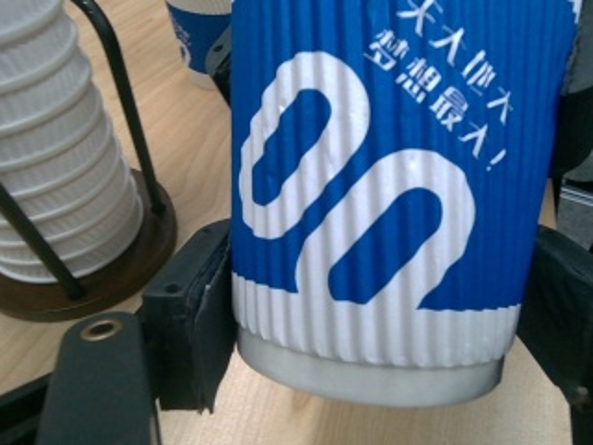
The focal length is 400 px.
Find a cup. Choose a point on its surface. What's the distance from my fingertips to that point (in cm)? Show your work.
Where the fingertips would meet: pixel (364, 249), depth ≈ 11.4 cm
Cup: pixel (382, 186), depth ≈ 5.7 cm
Forward = object depth − fingertip depth = 5.7 − 11.4 = -5.7 cm
Right of the fingertips ≈ -0.2 cm
Down from the fingertips ≈ -1.3 cm
Total distance = √(forward² + right² + down²) = √((-5.7)² + (-0.2)² + (-1.3)²) = 5.8 cm
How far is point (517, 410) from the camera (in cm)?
19.6
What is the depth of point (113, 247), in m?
0.211
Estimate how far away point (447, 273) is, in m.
0.060
